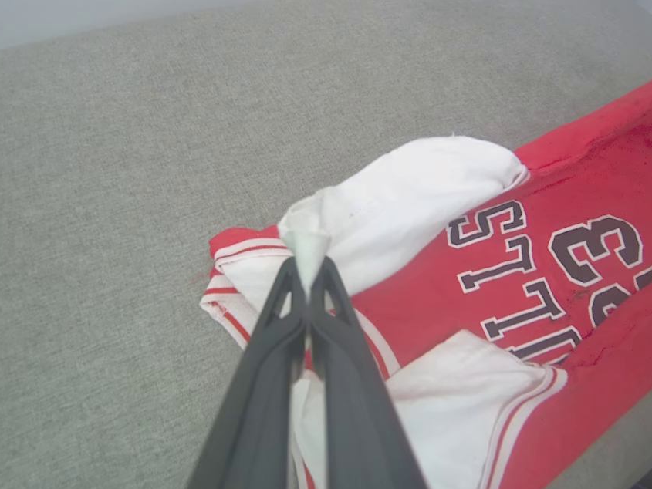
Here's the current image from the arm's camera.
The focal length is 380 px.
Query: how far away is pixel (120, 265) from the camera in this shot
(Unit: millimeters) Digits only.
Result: 223
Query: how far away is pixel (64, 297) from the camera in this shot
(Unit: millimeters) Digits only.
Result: 211
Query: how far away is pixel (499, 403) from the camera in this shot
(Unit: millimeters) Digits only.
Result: 210
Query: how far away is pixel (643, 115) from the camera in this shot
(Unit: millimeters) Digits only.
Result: 265
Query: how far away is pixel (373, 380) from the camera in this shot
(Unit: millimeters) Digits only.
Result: 69
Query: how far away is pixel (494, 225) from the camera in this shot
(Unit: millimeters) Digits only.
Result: 271
